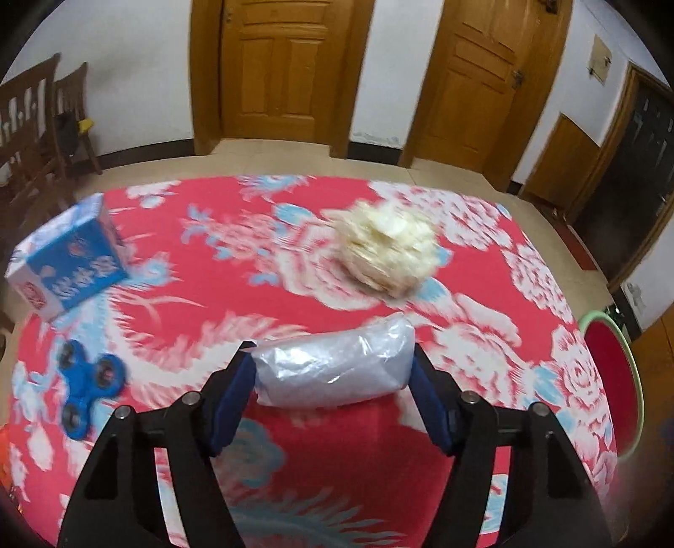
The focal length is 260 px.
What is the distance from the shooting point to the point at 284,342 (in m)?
0.10

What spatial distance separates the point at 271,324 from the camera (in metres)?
0.16

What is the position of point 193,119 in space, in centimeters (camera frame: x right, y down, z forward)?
(-85.3, -96.7, 118.2)

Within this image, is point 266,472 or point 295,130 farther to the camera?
point 295,130

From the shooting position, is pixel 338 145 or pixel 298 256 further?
pixel 338 145

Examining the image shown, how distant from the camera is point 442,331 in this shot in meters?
0.17

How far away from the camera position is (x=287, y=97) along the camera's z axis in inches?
53.11

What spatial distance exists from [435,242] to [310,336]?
102 millimetres

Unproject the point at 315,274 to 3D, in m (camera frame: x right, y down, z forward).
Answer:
(-0.013, -0.003, 0.186)

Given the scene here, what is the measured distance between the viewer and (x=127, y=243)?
0.18 metres

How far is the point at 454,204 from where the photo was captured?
0.28m

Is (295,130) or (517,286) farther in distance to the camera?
(295,130)

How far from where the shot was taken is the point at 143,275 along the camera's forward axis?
0.16m

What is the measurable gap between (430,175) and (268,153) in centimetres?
107.8

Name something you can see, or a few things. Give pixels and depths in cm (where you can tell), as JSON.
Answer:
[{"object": "red flowered tablecloth", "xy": [337, 447], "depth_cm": 11.5}, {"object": "blue fidget spinner", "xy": [89, 380]}, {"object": "crumpled cream paper ball", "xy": [388, 253], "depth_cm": 15.3}, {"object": "clear plastic bag", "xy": [333, 371]}]

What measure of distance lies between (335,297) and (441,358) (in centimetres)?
8.3

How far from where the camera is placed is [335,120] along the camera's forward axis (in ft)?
4.44

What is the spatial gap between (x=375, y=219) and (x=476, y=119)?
2.04m
